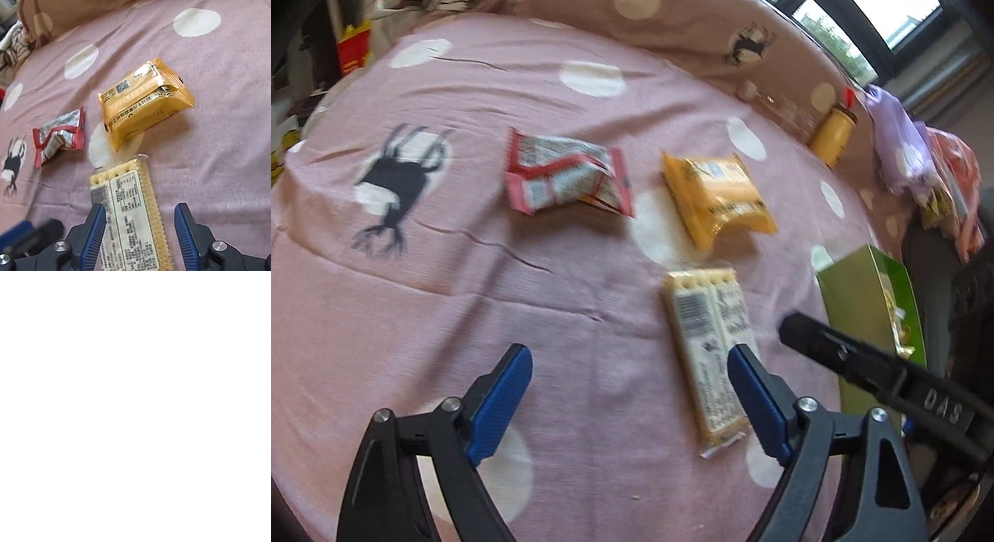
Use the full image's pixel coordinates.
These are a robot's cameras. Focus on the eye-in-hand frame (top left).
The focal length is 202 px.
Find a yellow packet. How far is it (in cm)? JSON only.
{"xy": [142, 103], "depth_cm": 17.2}
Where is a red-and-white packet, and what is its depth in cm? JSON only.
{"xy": [59, 135], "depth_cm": 21.9}
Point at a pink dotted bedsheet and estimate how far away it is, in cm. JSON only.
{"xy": [240, 128], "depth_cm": 15.4}
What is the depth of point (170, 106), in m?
0.173
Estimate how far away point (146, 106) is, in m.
0.170
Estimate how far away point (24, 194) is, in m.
0.240
